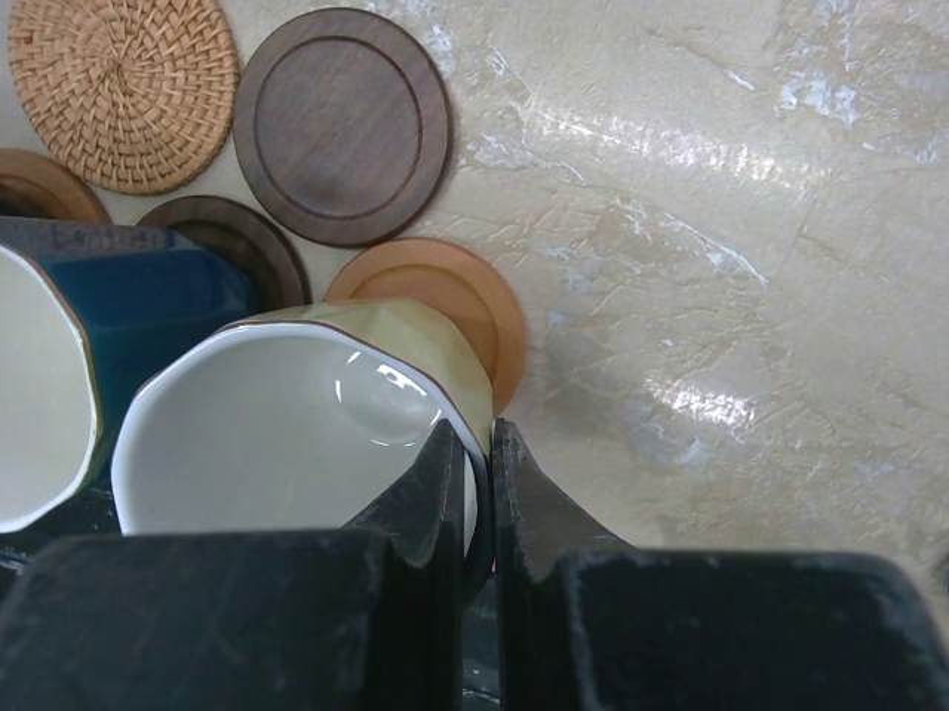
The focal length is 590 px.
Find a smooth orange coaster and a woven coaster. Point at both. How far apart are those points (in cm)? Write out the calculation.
Smooth orange coaster: at (452, 302), depth ≈ 24.1 cm
Woven coaster: at (125, 92), depth ≈ 23.7 cm
Gap across the image ≈ 16.0 cm
Depth gap = 24.1 − 23.7 = 0.4 cm
Total distance = √(gap across the image² + depth gap²) = √(16.0² + 0.4²) = 16.0 cm
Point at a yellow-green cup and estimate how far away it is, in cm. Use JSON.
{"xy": [298, 430], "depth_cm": 17.3}
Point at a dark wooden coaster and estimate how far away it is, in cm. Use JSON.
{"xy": [341, 125], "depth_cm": 22.9}
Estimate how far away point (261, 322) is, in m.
0.118
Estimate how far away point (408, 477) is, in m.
0.103
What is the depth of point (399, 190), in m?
0.233
